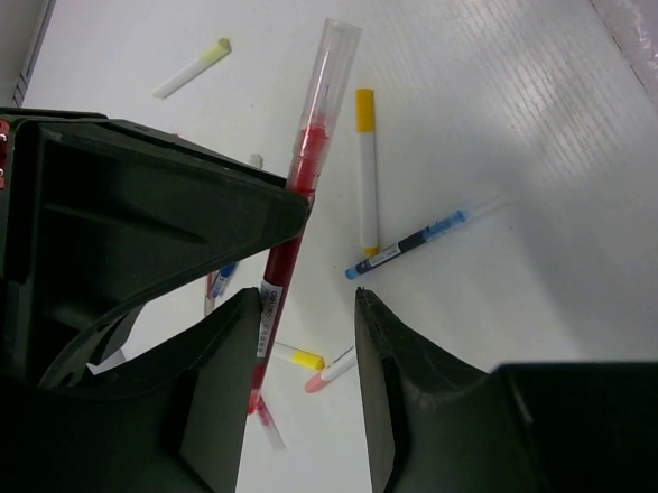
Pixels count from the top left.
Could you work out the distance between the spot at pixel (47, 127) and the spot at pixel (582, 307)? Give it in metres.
About 0.278 metres apart.

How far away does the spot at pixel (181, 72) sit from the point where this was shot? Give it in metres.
The camera is 0.428 metres from the spot at pixel (181, 72).

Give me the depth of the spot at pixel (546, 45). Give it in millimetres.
Roughly 241 millimetres from the viewpoint.

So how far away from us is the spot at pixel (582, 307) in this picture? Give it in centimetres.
It's roughly 26.0 centimetres from the lens.

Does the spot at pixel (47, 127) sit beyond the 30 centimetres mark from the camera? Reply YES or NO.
NO.

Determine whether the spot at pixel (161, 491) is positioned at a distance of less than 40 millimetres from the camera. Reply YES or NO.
NO.

